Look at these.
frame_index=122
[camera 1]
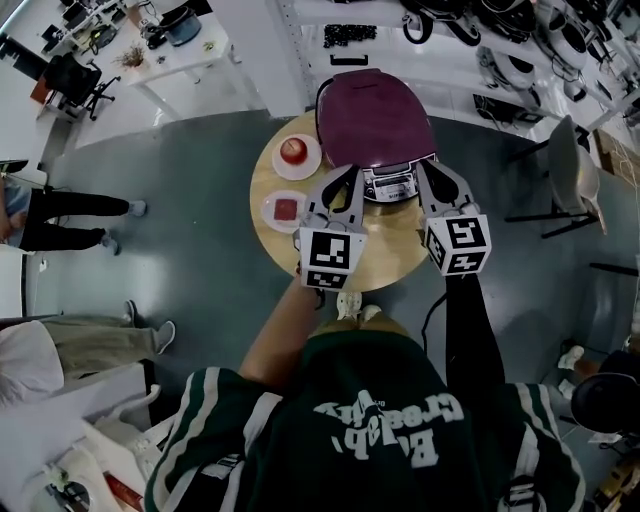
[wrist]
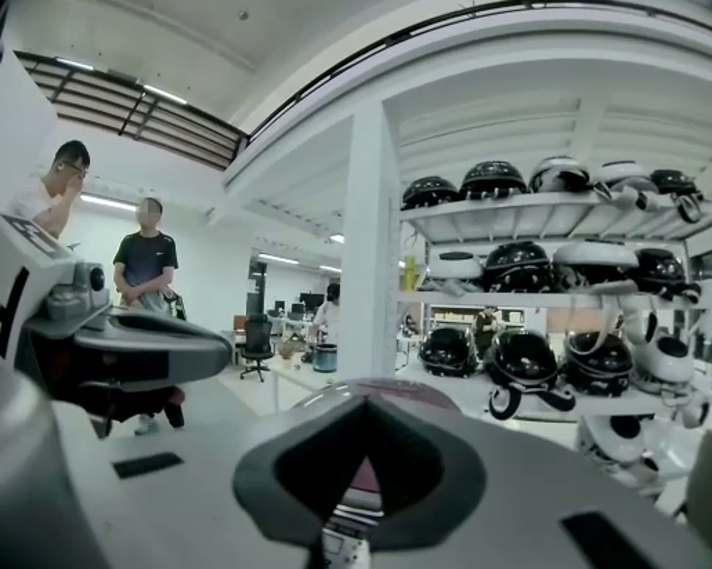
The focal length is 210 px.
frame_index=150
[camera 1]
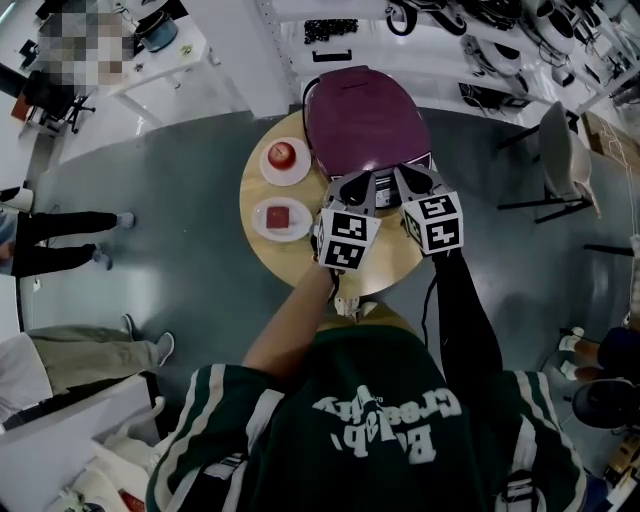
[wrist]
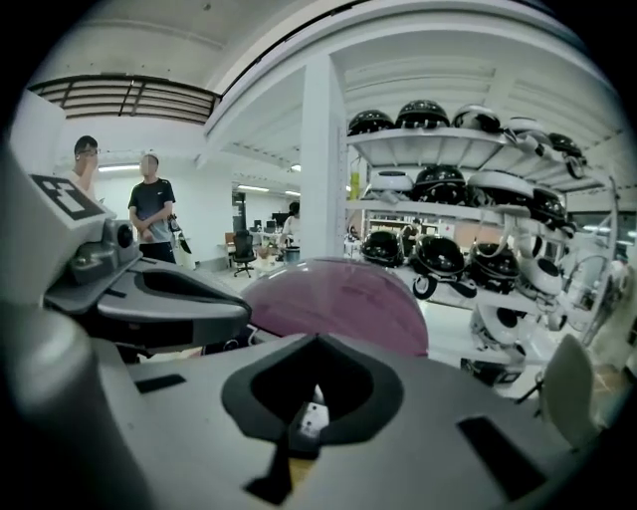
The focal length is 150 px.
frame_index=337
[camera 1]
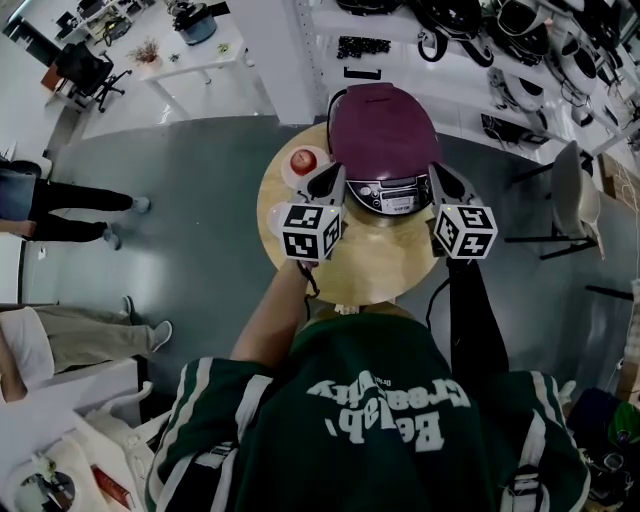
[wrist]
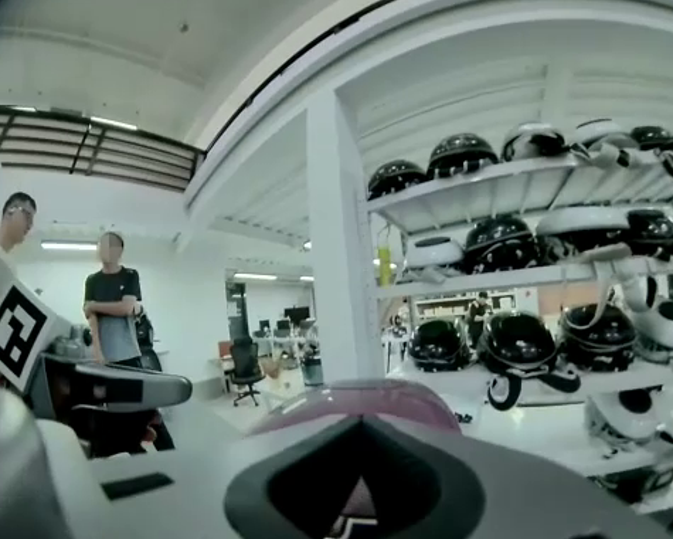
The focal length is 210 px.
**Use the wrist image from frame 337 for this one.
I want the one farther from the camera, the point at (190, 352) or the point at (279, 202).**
The point at (190, 352).

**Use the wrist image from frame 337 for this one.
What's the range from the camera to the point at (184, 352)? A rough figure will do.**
About 3271 mm.

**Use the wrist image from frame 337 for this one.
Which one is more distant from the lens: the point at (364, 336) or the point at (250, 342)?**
The point at (250, 342).

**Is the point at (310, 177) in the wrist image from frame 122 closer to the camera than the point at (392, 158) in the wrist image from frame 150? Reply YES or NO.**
NO.

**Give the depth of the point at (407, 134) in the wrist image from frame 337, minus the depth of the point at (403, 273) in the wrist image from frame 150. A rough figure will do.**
940 mm.

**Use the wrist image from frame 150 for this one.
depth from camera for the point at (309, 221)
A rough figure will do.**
About 939 mm.

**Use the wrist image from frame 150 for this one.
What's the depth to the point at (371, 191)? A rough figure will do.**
About 822 mm.

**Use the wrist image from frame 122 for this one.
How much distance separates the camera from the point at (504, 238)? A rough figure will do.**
About 1175 mm.

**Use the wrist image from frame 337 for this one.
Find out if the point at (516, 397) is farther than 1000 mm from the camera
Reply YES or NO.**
NO.

